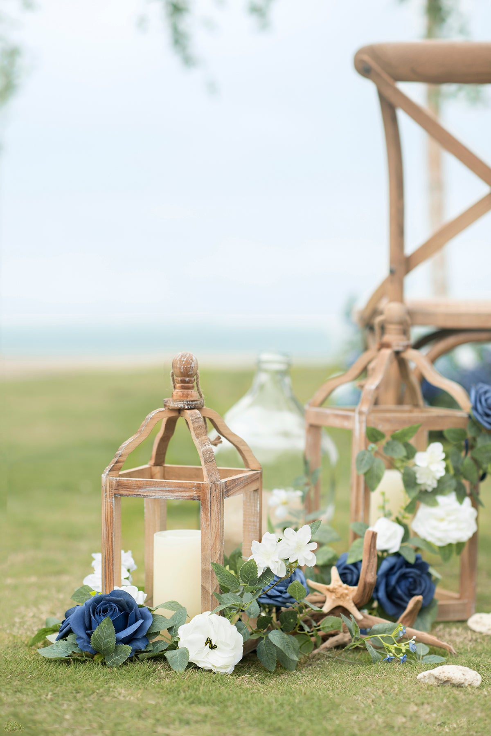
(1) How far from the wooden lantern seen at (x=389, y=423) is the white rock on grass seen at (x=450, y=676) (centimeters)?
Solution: Looks like 44.1 centimeters.
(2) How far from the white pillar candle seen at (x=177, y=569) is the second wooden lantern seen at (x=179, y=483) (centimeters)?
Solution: Looks like 11.9 centimeters.
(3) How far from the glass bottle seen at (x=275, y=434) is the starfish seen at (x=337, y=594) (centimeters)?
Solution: Looks like 44.8 centimeters.
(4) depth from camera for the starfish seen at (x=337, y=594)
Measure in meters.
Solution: It's about 1.401 meters away.
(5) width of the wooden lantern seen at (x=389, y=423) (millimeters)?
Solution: Around 252 millimeters, I'd say.
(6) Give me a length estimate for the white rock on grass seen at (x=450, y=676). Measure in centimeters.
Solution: About 7.1 centimeters, I think.
